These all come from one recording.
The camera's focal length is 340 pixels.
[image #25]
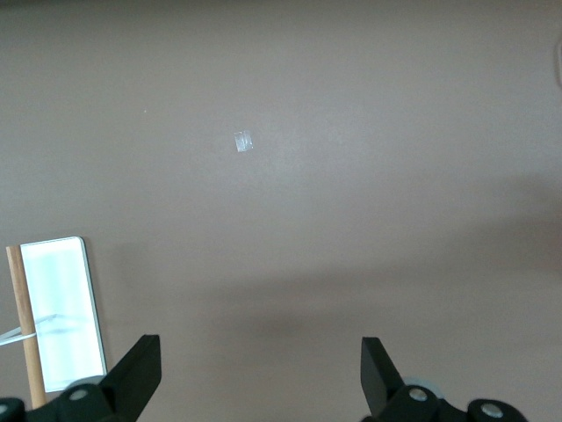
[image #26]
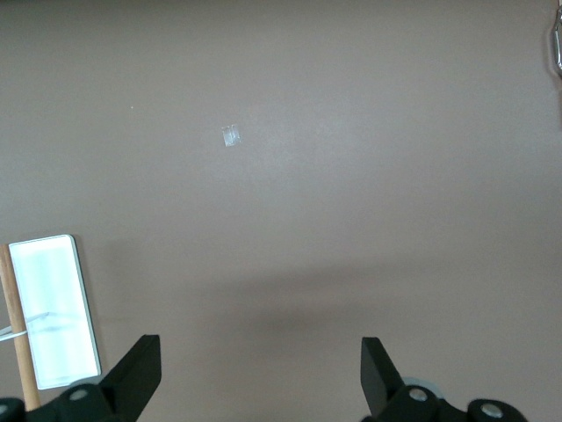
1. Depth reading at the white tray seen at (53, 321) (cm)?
55.0 cm
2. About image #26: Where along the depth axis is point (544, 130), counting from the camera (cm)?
50.9 cm
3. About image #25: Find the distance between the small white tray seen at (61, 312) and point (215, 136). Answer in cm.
37.8 cm
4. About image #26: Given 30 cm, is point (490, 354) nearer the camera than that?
No
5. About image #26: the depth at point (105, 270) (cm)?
54.3 cm
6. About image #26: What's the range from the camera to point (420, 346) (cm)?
53.0 cm
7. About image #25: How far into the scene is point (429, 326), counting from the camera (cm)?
52.7 cm
